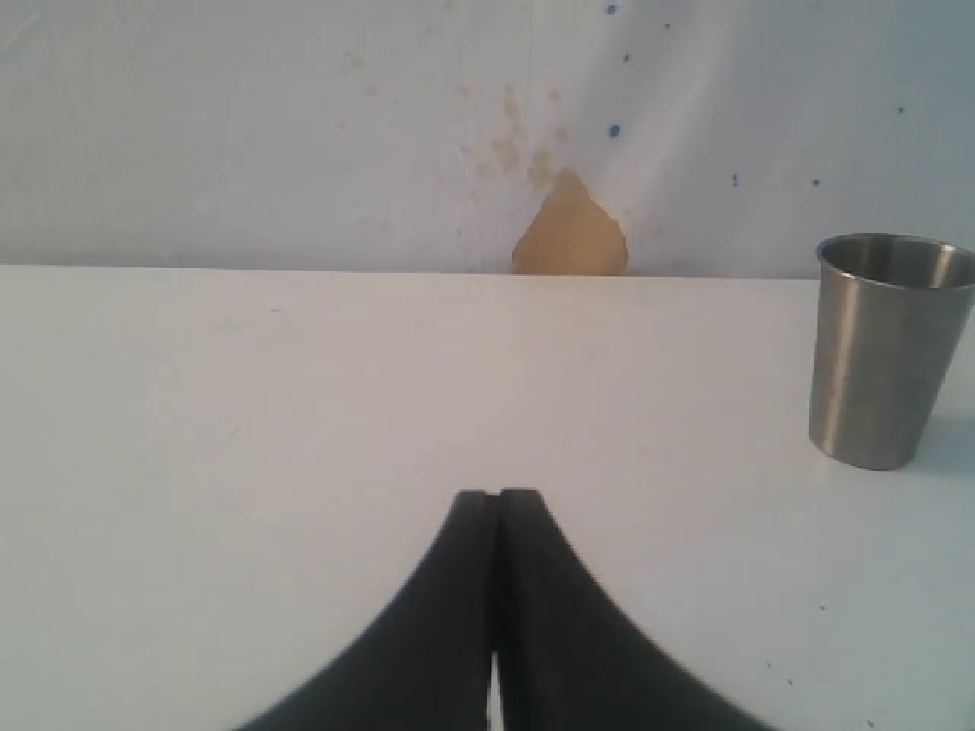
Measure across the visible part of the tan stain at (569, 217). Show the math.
Real size ≈ 9.7 cm
Edge pixels: (569, 169), (569, 273)
Size in the image = 273 - 169 = 104 px
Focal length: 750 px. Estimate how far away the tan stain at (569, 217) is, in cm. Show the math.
Distance from the camera = focal length × real size / size in the image = 750 × 9.7 / 104 = 70.0 cm
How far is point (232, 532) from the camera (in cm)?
39.4
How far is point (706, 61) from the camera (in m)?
0.619
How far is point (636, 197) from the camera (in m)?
0.673
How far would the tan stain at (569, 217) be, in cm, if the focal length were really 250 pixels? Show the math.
Distance from the camera = focal length × real size / size in the image = 250 × 9.7 / 104 = 23.3 cm
